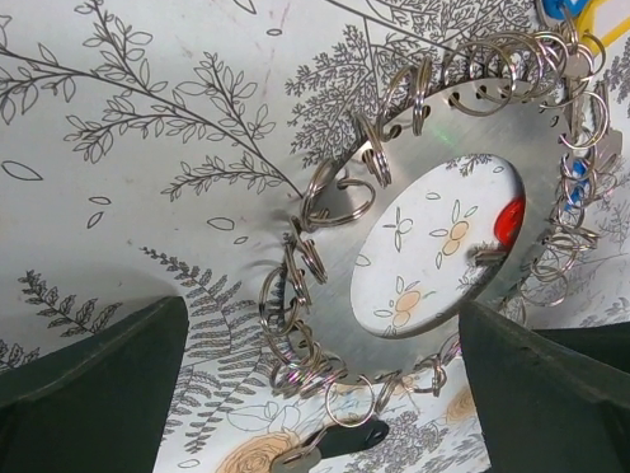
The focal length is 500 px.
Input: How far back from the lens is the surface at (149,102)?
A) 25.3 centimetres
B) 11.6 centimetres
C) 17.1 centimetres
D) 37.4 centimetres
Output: B)
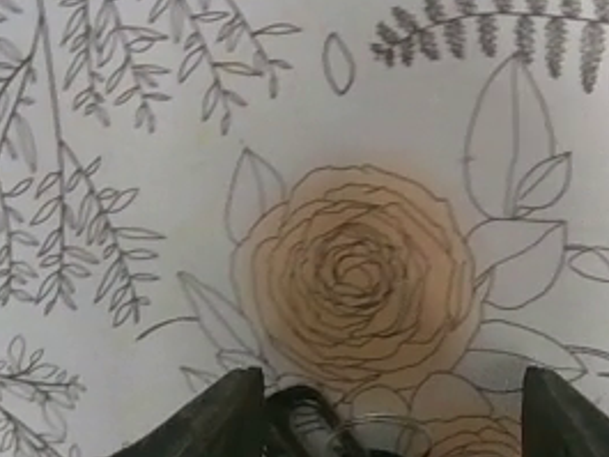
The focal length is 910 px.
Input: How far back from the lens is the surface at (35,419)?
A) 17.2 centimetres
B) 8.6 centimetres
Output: A)
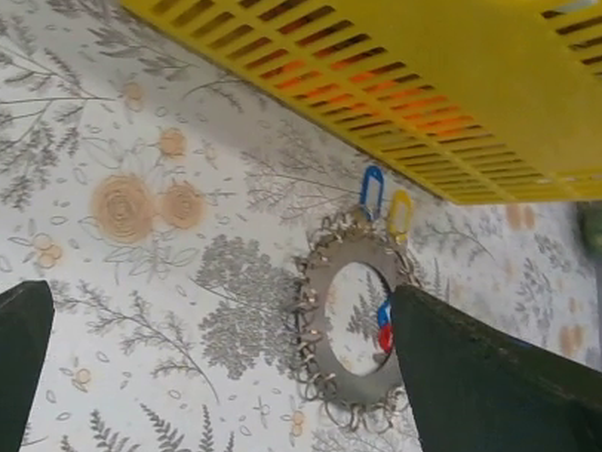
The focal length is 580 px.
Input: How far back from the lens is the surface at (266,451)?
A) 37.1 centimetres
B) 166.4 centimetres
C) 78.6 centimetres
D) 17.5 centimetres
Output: A)
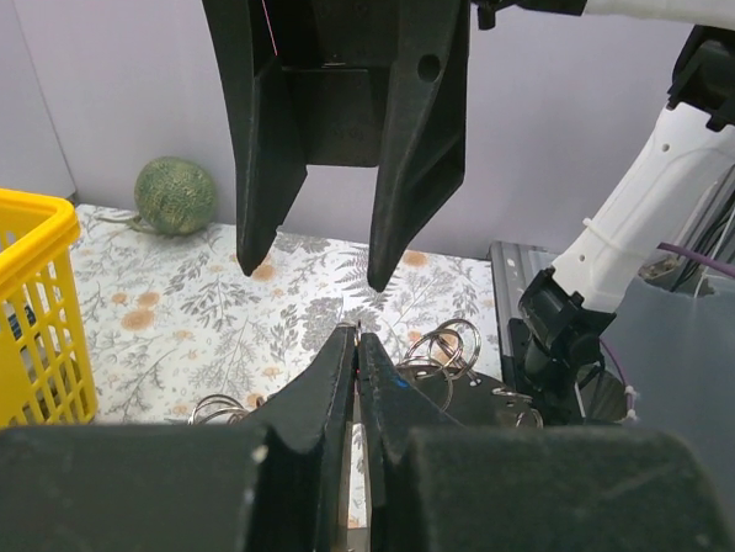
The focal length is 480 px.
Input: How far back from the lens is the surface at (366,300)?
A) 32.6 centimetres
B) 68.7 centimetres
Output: B)
